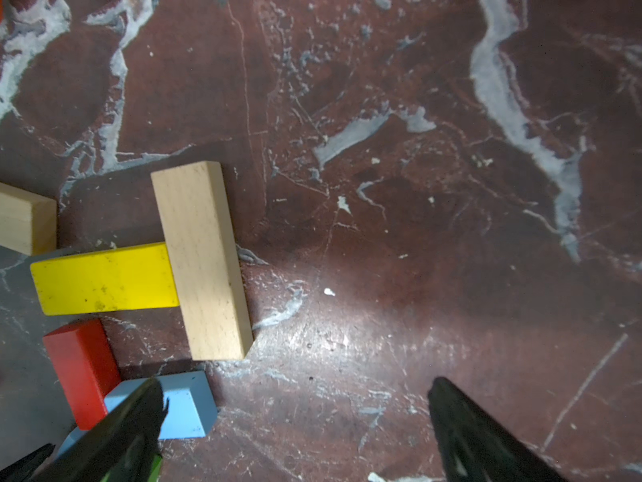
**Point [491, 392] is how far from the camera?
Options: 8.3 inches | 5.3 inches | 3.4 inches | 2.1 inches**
5.3 inches

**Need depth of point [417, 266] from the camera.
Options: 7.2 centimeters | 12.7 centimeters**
12.7 centimeters

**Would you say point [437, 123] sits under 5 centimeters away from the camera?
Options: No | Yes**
No

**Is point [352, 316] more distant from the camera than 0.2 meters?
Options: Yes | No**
No

